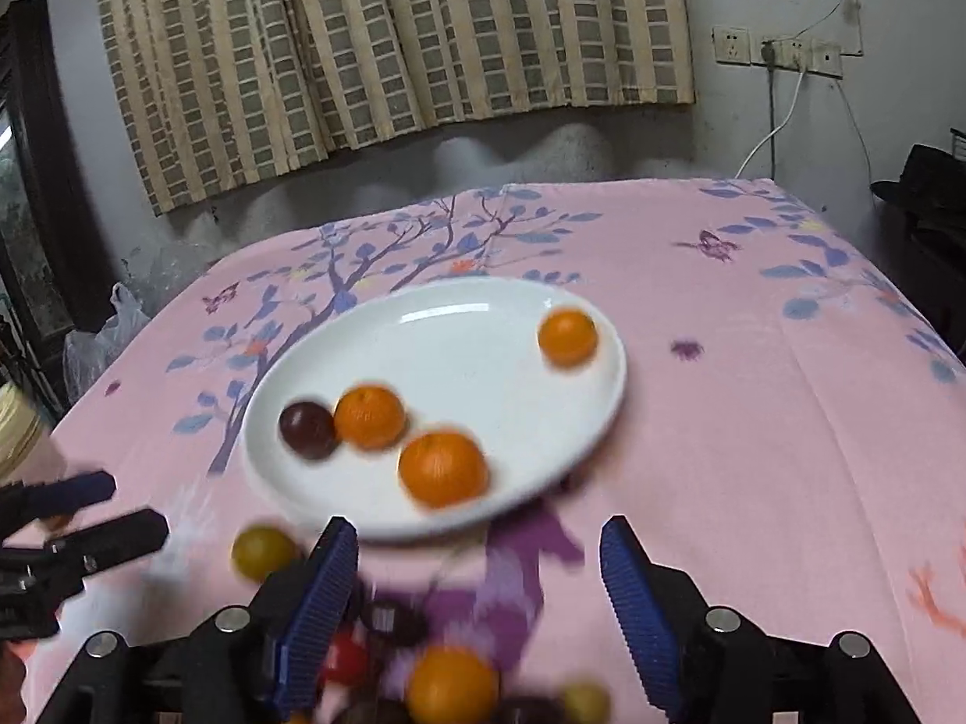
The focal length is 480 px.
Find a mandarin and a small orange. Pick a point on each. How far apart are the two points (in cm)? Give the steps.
Mandarin: at (566, 335), depth ≈ 31.2 cm
Small orange: at (371, 419), depth ≈ 28.4 cm
Gap in the image plane ≈ 13.4 cm
Depth gap = 31.2 - 28.4 = 2.8 cm
Distance = √(gap in the image plane² + depth gap²) = √(13.4² + 2.8²) = 13.7 cm
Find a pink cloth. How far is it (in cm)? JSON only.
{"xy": [800, 448], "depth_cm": 22.9}
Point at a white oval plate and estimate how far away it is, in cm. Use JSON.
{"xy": [458, 353], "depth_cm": 36.8}
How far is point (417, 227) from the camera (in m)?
0.61
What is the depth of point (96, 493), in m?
0.20
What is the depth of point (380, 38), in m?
0.76
